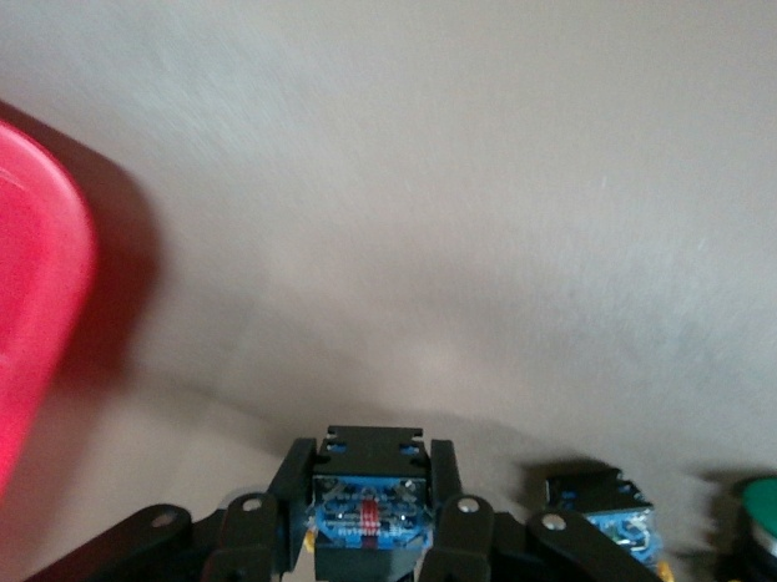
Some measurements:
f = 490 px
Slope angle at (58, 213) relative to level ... 1°
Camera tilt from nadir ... 11°
